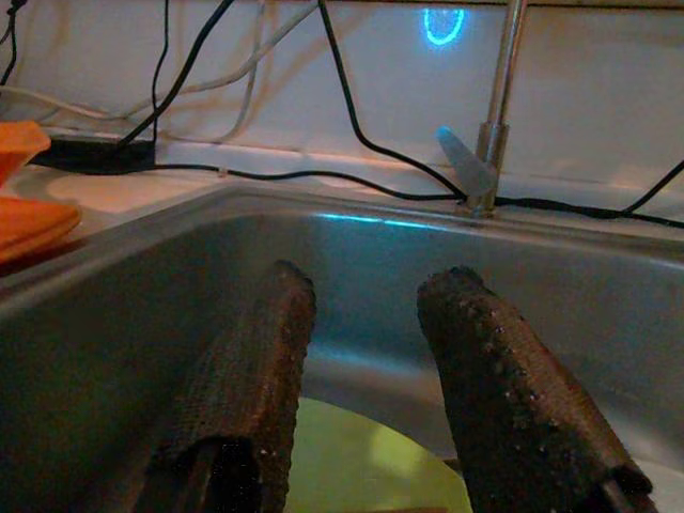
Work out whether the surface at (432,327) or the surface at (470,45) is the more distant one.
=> The surface at (470,45)
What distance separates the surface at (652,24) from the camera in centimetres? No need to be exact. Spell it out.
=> Forty centimetres
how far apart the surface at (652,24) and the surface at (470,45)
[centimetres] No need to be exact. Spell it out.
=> Sixteen centimetres
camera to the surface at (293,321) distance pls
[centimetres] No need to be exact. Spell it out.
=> Eight centimetres
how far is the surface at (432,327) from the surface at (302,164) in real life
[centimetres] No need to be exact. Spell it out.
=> Forty-four centimetres
